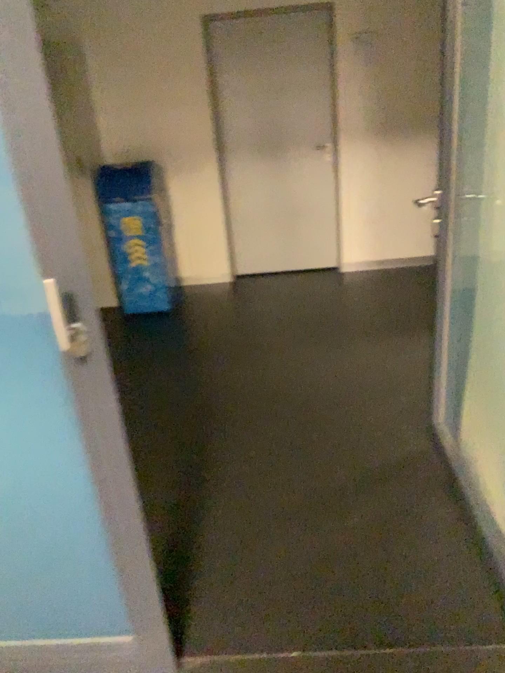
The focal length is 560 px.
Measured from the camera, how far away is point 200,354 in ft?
11.6

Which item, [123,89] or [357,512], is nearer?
[357,512]

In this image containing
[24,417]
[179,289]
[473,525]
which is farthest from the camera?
[179,289]

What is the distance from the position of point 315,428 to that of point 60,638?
4.65ft

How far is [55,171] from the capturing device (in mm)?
1006

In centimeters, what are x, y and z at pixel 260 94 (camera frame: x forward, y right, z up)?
(443, 7, 185)

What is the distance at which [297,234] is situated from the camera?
4.87m

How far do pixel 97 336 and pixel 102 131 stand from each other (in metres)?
3.68

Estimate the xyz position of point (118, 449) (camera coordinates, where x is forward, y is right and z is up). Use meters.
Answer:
(1.24, -0.29, -0.27)

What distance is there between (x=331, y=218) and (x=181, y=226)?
4.17 ft

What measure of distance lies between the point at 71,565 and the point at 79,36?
3852 mm

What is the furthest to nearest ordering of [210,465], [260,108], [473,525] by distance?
[260,108]
[210,465]
[473,525]

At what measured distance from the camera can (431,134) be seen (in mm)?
4402

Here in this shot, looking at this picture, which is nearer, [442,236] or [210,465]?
[442,236]

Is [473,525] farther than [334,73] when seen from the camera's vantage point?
No

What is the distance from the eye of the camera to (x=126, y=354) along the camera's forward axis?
142 inches

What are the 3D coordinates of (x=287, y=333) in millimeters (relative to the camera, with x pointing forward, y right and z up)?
(3697, 232, -31)

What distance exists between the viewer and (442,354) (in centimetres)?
215

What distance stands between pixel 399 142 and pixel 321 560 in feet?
11.6

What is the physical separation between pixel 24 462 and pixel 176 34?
3829 mm

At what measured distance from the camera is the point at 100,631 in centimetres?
165

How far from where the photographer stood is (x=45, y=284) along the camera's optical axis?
1.03 m

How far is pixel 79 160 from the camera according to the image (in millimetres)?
4102
